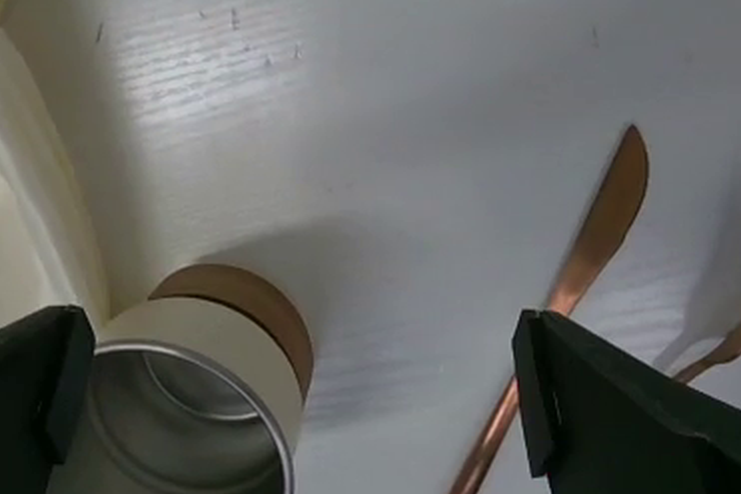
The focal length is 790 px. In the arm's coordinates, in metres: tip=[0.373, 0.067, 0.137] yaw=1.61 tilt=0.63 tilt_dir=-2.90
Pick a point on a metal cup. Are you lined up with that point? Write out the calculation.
Metal cup: pixel (172, 493)
Spot straight below the gripper: (364, 193)
Gap right in the picture ≈ -0.057 m
Gap up in the picture ≈ -0.093 m
Picture right, in the arm's axes = (cos(yaw), sin(yaw)) = (cos(1.61), sin(1.61)) = (-0.039, 0.999)
Picture up, in the arm's axes = (-sin(yaw), cos(yaw)) = (-0.999, -0.039)
Move = gap right × picture right + gap up × picture up = -0.057 × (-0.039, 0.999) + (-0.093) × (-0.999, -0.039) = (0.095, -0.053) m
Target = tip + move = (0.373, 0.067) + (0.095, -0.053) = (0.468, 0.014) m
Distance to move = √(0.095² + (-0.053)²) = 0.109 m
Lined up (within 0.02 m)? 0.109 ≥ 0.02, so no
